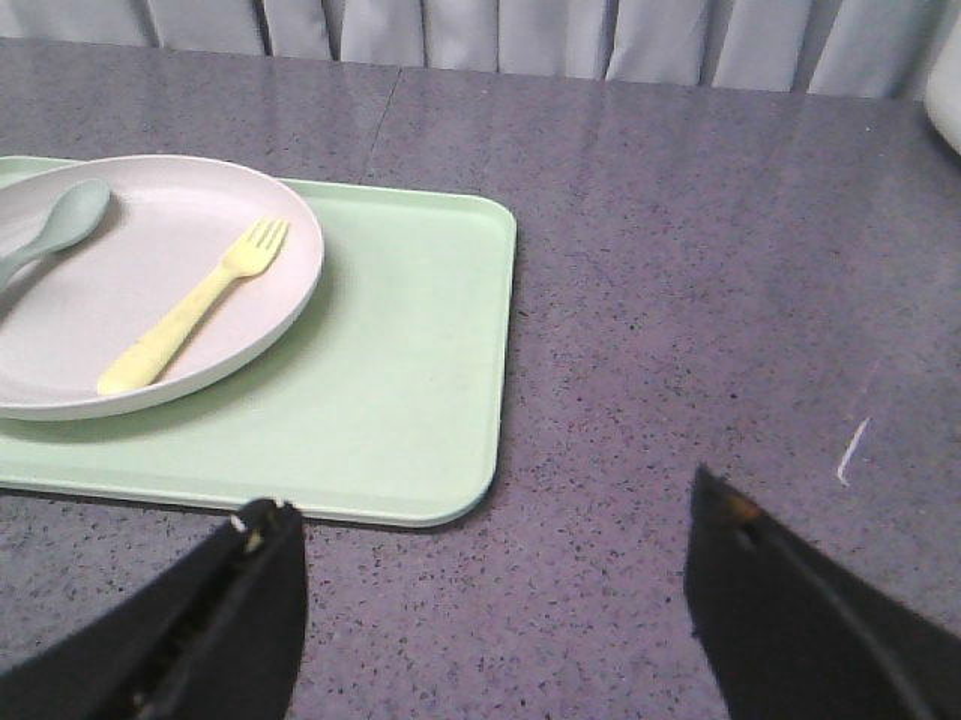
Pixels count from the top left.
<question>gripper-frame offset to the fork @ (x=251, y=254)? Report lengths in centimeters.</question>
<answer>The fingertips will meet the fork @ (x=251, y=254) after a gripper-frame move of 14 cm to the left, 4 cm down and 35 cm forward.</answer>
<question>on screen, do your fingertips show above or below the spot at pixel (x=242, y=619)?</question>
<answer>In the photo, the fingertips are above the spot at pixel (x=242, y=619).</answer>
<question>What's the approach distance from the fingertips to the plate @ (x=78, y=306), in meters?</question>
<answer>0.30 m or so.</answer>
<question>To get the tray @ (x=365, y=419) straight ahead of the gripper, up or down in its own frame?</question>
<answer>To aim directly at the tray @ (x=365, y=419), the end effector must shift, in its own frame, down.</answer>
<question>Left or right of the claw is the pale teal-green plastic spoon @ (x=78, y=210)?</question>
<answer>Left, I think.</answer>
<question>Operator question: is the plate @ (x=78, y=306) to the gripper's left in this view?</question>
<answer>yes</answer>
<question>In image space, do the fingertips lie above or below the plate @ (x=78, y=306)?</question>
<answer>The fingertips appear below the plate @ (x=78, y=306) in the image.</answer>
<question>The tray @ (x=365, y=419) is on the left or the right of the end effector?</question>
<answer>It's left for the tray @ (x=365, y=419).</answer>
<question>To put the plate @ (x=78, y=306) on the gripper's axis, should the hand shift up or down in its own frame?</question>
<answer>For pointing at the plate @ (x=78, y=306), the required vertical shift in the gripper's own frame is down.</answer>
